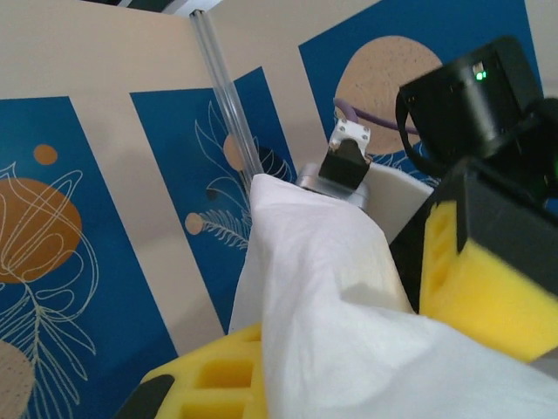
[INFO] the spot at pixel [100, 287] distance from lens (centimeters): 60.4
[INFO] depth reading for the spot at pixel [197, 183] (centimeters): 81.6
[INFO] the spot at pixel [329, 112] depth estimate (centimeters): 80.0
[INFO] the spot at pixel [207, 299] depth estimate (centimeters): 77.6
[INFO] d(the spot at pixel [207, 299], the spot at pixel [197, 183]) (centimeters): 27.0
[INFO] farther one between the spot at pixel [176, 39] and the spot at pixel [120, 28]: spot at pixel [176, 39]
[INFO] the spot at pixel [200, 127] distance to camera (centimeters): 85.6
